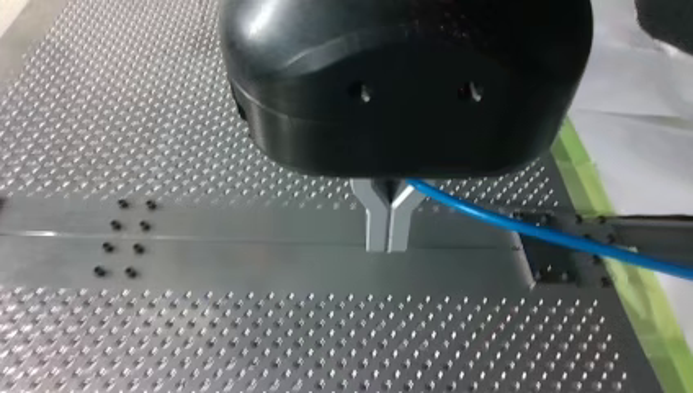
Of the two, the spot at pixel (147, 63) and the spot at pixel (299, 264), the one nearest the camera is the spot at pixel (299, 264).
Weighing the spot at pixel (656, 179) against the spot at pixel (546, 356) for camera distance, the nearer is the spot at pixel (546, 356).
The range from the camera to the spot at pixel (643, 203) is 24.7 inches.
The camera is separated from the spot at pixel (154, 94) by 26.9 inches.
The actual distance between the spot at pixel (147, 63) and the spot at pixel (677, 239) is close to 29.3 inches.
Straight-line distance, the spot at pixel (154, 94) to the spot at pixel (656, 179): 26.9 inches.
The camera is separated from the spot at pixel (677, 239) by 23.6 inches.
